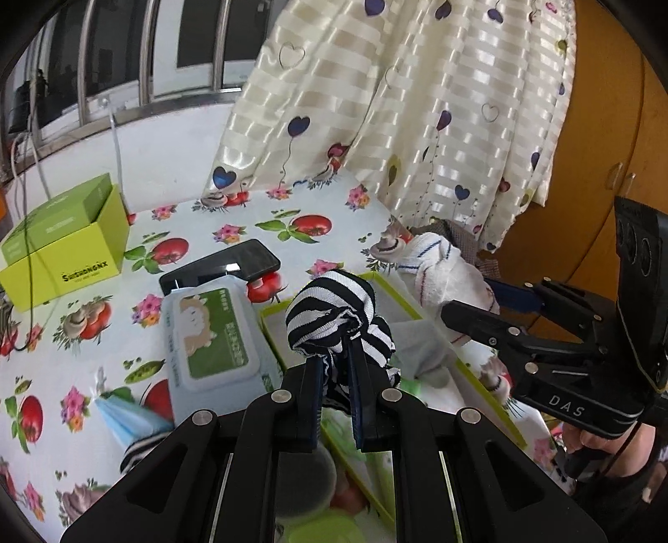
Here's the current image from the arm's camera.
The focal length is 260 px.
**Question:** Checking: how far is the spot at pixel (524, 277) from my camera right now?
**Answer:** 770 millimetres

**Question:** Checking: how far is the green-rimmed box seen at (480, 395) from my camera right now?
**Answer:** 215 millimetres

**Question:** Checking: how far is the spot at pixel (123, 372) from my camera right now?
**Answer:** 199 millimetres

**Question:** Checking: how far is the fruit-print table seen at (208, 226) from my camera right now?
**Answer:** 403 millimetres

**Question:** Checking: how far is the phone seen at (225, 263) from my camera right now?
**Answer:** 329 millimetres

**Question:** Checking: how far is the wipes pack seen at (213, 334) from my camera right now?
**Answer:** 187 millimetres

